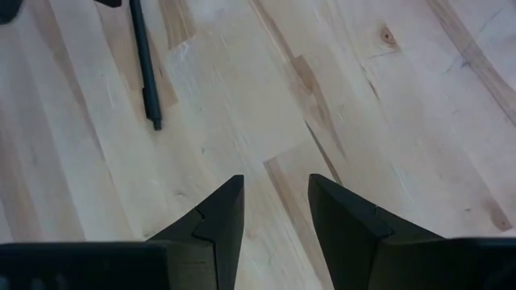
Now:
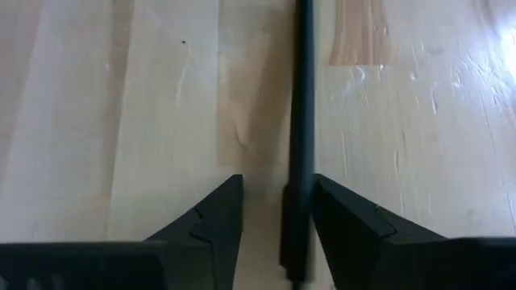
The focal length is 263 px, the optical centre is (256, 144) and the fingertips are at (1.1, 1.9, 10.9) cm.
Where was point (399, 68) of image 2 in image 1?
[202, 32]
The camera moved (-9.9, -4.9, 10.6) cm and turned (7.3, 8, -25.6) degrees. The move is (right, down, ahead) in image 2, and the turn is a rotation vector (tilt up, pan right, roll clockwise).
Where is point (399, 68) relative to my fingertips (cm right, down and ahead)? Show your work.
Same point in image 1: (202, 32)
Lens distortion: small
Corrected for the turn = (202, 32) rotated by (-7.3, -8, 25.6) degrees = (213, 47)
Parallax in x = 213 − 399 = -186 px
Pixels from centre = 213 − 256 = -43 px
Depth = (focal length × move right − pixels from centre × move ahead) / parallax = (263 × (-9.9) − (-43) × 10.6) / (-186) = (-2603.7 − (-455.8)) / (-186) = -2147.9 / (-186) = 11.5 cm
Right of the camera = (x − centre x) × depth / focal length = (399 − 256) × 11.5 / 263 = 6.3 cm
Down from the camera = (y − centre y) × depth / focal length = (68 − 144) × 11.5 / 263 = -3.3 cm
From the fingertips = (right, down, depth) − fingertips = (6.3, -3.3, 11.5) − (1.1, 1.9, 10.9) = (5.2, -5.2, 0.6) cm
Between the fingers? no
